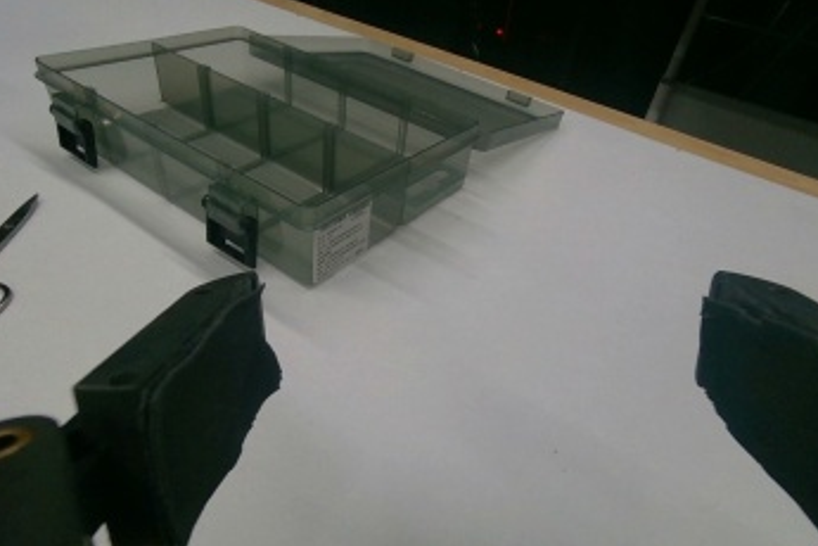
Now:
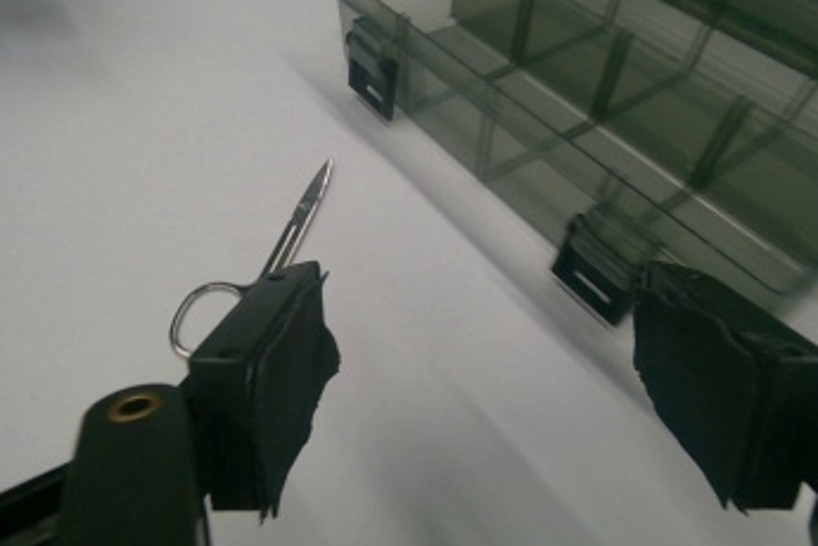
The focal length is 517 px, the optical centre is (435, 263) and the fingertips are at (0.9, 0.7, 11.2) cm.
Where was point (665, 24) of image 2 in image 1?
[319, 96]
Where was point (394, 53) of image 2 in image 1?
[88, 115]
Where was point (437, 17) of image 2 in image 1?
[150, 102]
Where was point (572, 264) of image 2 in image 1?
[222, 234]
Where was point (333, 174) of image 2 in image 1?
[38, 204]
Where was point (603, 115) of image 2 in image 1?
[270, 153]
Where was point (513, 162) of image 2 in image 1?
[196, 187]
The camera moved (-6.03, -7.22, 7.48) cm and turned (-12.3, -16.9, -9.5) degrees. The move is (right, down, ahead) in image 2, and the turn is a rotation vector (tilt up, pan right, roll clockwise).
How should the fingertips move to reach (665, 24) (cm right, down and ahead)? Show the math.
Same point in image 1: (319, 96)
Lens distortion: small
Corrected for the turn = (319, 96) rotated by (12.3, 16.9, 9.5) degrees = (511, -40)
Parallax in x = 511 - 665 = -154 px
Pixels from centre = 511 - 435 = 76 px
Depth = (focal length · move right - pixels from centre · move ahead) / parallax = (517 · (-6.03) - 76 · 7.48) / (-154) = (-3117.51 - 568.48) / (-154) = -3685.99 / (-154) = 23.9 cm
Right of the camera ≈ 10.8 cm
Down from the camera ≈ -11.2 cm
Offset = (right, down, depth) - fingertips = (10.8, -11.2, 23.9) - (0.9, 0.7, 11.2) = (9.9, -11.9, 12.7) cm
Between the fingers? no
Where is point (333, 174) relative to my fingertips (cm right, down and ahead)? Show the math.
Same point in image 1: (38, 204)
Lens distortion: small
Corrected for the turn = (38, 204) rotated by (12.3, 16.9, 9.5) degrees = (247, 58)
Parallax in y = 58 - 174 = -116 px
Pixels from centre = 58 - 263 = -205 px
Depth = (focal length · move down - pixels from centre · move ahead) / parallax = (517 · (-7.22) - (-205) · 7.48) / (-116) = (-3732.74 - (-1533.4)) / (-116) = -2199.34 / (-116) = 19.0 cm
Right of the camera = (x - centre x) · depth / focal length = (333 - 435) · 19.0 / 517 = -3.7 cm
Down from the camera = (y - centre y) · depth / focal length = (174 - 263) · 19.0 / 517 = -3.3 cm
Offset = (right, down, depth) - fingertips = (-3.7, -3.3, 19.0) - (0.9, 0.7, 11.2) = (-4.6, -4.0, 7.8) cm
Between the fingers? no
